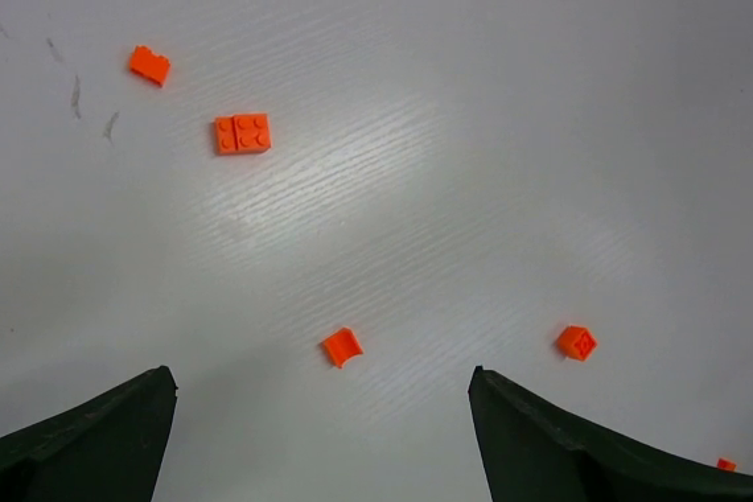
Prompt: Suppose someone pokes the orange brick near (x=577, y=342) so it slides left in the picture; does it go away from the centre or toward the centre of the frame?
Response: toward the centre

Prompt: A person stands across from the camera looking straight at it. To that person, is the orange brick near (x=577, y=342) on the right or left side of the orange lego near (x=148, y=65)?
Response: left

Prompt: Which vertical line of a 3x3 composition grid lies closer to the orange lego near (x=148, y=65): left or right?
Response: left

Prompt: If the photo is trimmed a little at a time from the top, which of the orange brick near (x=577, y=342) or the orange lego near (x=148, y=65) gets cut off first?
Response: the orange lego

